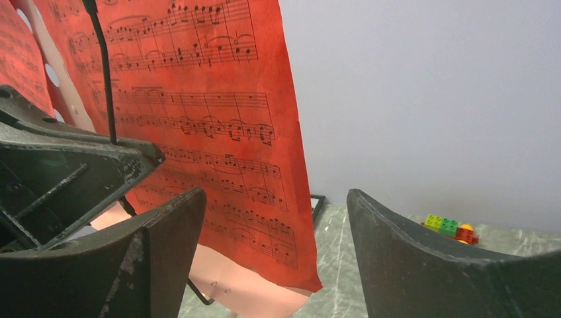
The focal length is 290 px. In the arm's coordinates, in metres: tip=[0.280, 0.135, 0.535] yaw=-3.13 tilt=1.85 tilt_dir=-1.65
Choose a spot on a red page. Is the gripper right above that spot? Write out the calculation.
Red page: pixel (205, 99)
Where the gripper would land: (279, 206)
Gap right in the image ~ -0.024 m
Gap up in the image ~ 0.029 m
Image right, in the arm's axes = (cos(yaw), sin(yaw)) = (cos(-3.13), sin(-3.13)) = (-1.000, -0.012)
Image up, in the arm's axes = (-sin(yaw), cos(yaw)) = (0.012, -1.000)
Move = gap right * image right + gap up * image up = -0.024 * (-1.000, -0.012) + 0.029 * (0.012, -1.000) = (0.024, -0.029) m
Goal = tip + move = (0.280, 0.135) + (0.024, -0.029) = (0.304, 0.106) m
Distance to move = sqrt(0.024**2 + (-0.029)**2) = 0.038 m
Lined up (within 0.02 m)? 0.038 >= 0.02, so no
